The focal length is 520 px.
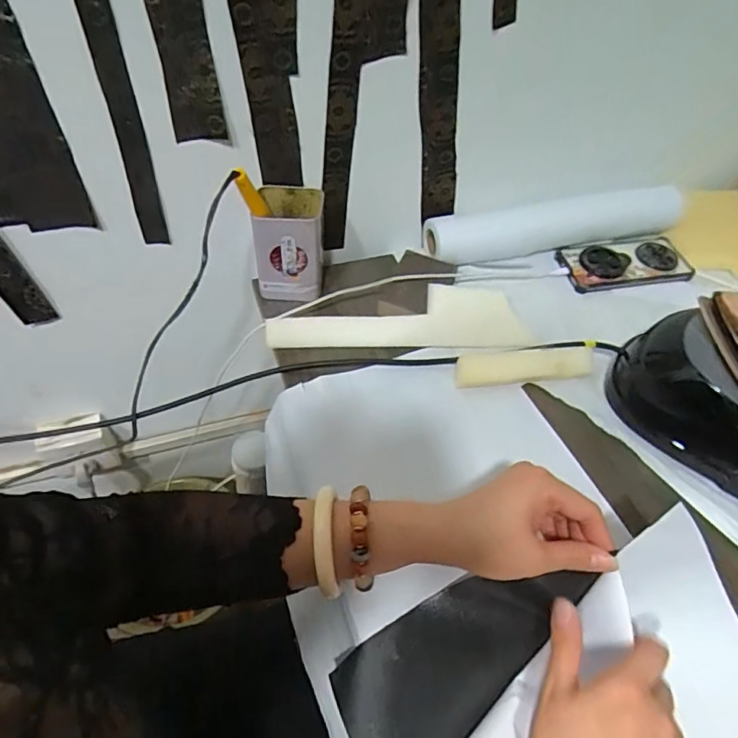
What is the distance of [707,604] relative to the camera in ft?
1.270

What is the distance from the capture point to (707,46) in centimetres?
56.6

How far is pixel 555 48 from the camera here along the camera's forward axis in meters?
0.550

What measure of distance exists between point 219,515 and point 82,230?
1.175ft

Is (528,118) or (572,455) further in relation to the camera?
(528,118)

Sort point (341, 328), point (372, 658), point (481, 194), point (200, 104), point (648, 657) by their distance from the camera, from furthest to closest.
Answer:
1. point (481, 194)
2. point (341, 328)
3. point (200, 104)
4. point (372, 658)
5. point (648, 657)

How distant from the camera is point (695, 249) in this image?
0.691m

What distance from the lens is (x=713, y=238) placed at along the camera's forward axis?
70.1 centimetres

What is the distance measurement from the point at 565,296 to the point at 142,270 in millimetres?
507

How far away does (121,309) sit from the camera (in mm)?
625

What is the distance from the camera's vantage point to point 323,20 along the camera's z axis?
456 mm

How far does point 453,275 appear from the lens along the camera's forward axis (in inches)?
24.64

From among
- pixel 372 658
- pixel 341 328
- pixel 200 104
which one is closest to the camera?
pixel 372 658

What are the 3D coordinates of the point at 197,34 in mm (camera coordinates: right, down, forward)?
(-145, -282, 440)

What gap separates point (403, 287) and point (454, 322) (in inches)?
3.11

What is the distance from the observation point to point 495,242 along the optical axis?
0.665 metres

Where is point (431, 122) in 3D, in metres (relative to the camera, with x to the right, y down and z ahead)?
(0.068, -0.269, 0.570)

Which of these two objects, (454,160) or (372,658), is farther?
(454,160)

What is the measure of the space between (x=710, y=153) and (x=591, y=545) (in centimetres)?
61.4

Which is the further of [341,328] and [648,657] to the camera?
[341,328]

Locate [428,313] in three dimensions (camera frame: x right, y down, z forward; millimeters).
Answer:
(65, -61, 574)

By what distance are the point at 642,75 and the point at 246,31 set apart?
0.437m

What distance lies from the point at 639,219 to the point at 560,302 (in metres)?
0.167
